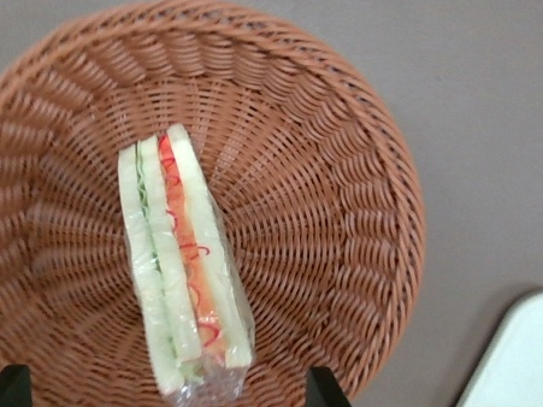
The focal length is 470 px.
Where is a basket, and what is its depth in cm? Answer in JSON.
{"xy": [324, 170], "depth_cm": 31.2}
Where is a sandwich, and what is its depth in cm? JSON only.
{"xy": [181, 276], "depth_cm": 23.5}
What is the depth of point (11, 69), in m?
0.26
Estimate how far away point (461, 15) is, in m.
0.30
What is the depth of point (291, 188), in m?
0.31
